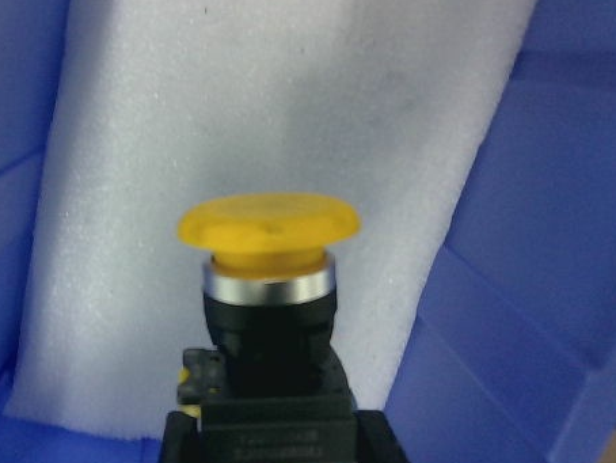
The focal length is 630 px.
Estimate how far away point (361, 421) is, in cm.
14.7
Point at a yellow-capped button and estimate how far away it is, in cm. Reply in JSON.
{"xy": [258, 235], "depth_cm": 14.3}
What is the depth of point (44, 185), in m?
0.255
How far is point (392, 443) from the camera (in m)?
0.137
